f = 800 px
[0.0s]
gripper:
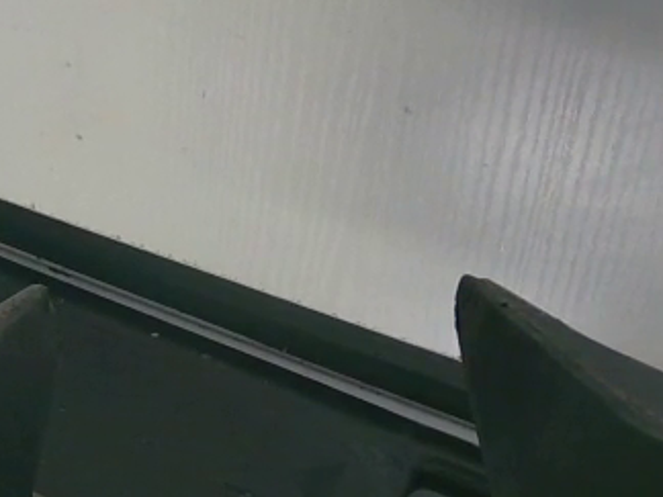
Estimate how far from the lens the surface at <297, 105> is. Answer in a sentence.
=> Along the camera's viewing axis, the surface at <297, 105> is 26.1 cm out.
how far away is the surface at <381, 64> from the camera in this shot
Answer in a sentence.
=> Measured from the camera, the surface at <381, 64> is 24.5 cm away.
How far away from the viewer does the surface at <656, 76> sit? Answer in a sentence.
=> The camera sees the surface at <656, 76> at a depth of 21.6 cm.
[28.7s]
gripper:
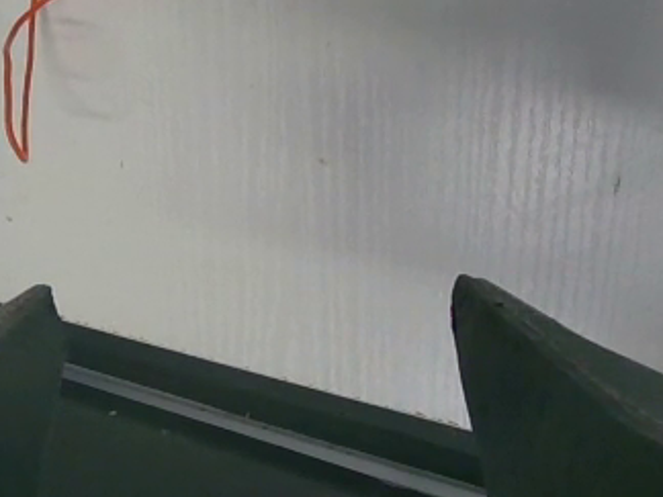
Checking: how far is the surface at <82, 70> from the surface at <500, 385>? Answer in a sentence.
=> The distance separating the surface at <82, 70> and the surface at <500, 385> is roughly 18.2 cm.
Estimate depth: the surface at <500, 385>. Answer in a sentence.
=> In camera coordinates, the surface at <500, 385> has a depth of 12.6 cm.
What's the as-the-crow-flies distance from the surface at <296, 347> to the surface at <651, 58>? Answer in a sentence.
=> The surface at <296, 347> and the surface at <651, 58> are 14.0 cm apart.
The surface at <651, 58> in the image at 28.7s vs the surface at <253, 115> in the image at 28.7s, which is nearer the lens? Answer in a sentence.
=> Comparing the surface at <651, 58> in the image at 28.7s with the surface at <253, 115> in the image at 28.7s, the nearer to the camera is the surface at <651, 58> in the image at 28.7s.
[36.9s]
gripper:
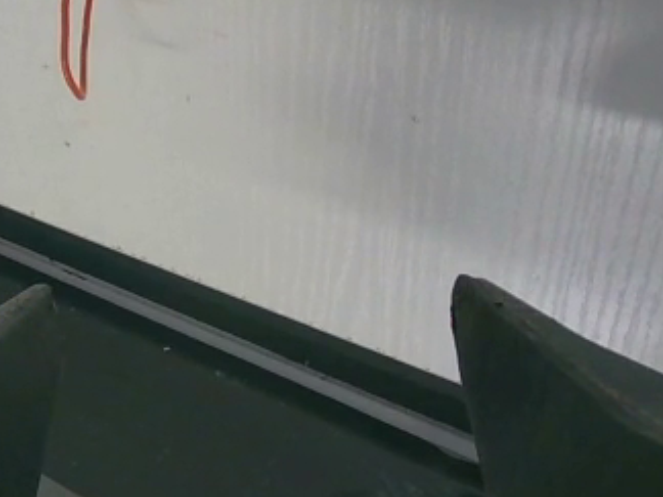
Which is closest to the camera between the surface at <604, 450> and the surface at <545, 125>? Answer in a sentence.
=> Measured from the camera, the closer of the surface at <604, 450> and the surface at <545, 125> is the surface at <604, 450>.
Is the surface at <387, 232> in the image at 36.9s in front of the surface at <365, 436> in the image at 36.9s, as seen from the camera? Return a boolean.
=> true
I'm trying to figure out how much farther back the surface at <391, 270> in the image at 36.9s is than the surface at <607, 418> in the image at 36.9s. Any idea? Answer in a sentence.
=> The surface at <391, 270> in the image at 36.9s is farther from the camera than the surface at <607, 418> in the image at 36.9s by 14.8 cm.
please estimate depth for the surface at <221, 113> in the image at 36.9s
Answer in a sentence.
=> The estimated depth of the surface at <221, 113> in the image at 36.9s from the camera is 23.6 cm.
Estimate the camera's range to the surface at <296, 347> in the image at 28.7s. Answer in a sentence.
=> The depth of the surface at <296, 347> in the image at 28.7s is 26.9 cm.
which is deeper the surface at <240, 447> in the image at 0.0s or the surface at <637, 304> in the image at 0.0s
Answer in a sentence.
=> Measured from the camera, the farther of the surface at <240, 447> in the image at 0.0s and the surface at <637, 304> in the image at 0.0s is the surface at <240, 447> in the image at 0.0s.
